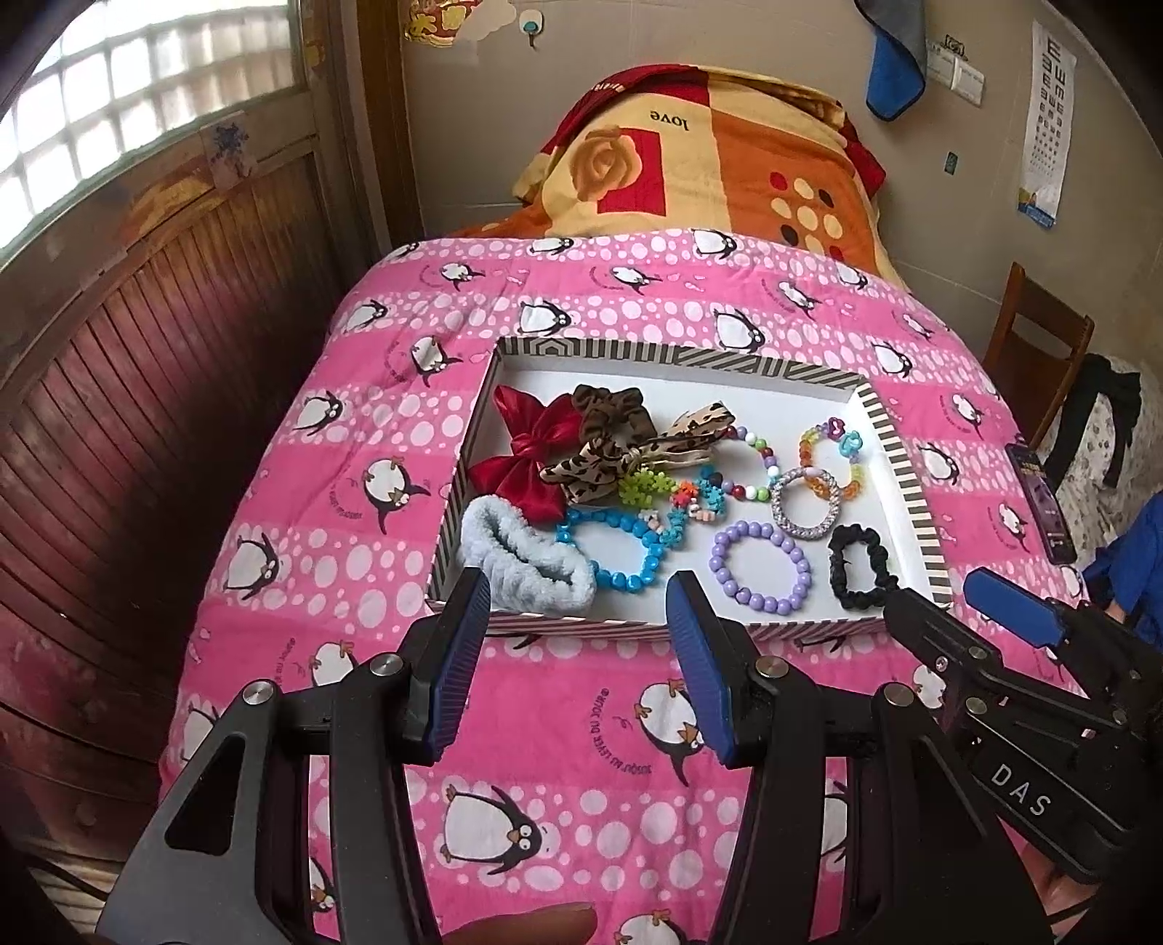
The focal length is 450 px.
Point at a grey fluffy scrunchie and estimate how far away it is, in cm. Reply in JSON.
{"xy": [535, 572], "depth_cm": 21.3}
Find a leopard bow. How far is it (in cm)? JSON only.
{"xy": [591, 474], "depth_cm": 25.9}
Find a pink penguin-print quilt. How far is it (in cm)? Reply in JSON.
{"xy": [579, 782], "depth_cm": 19.0}
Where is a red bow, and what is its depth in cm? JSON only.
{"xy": [538, 431], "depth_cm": 30.3}
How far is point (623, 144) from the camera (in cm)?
47.7
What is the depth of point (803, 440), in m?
0.33
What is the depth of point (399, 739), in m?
0.06
